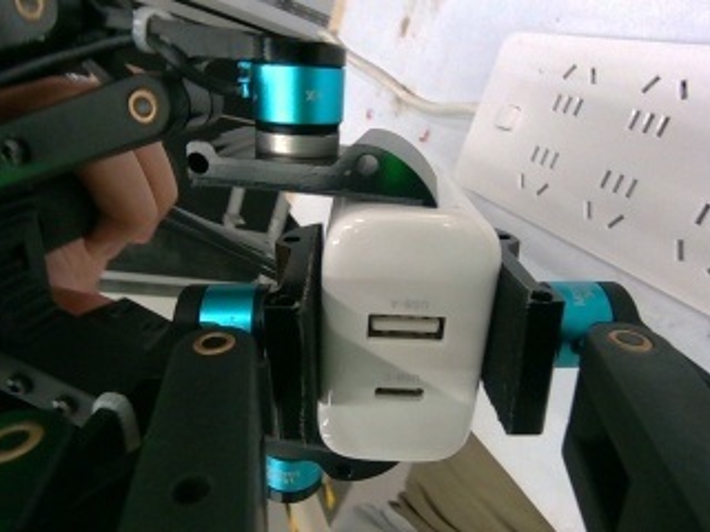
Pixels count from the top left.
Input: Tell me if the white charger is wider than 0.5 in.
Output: Yep
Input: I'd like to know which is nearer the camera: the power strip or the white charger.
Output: The white charger
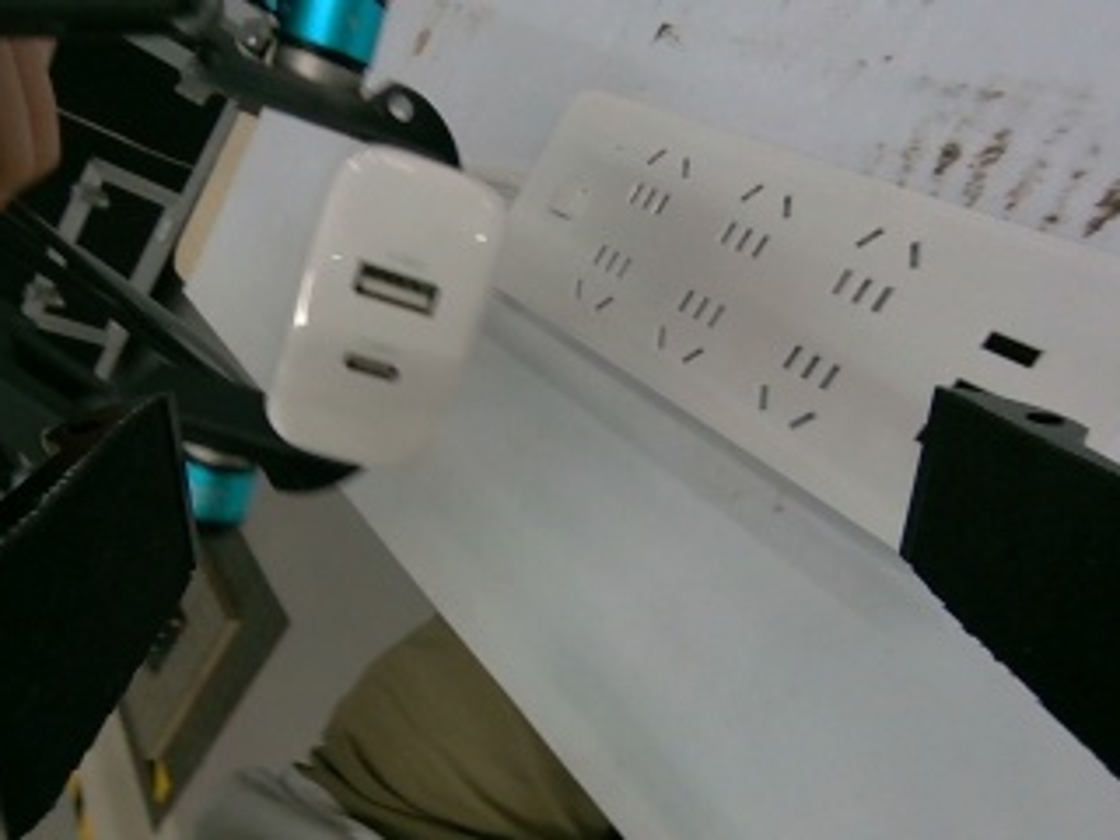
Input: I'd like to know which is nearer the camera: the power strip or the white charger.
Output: The white charger
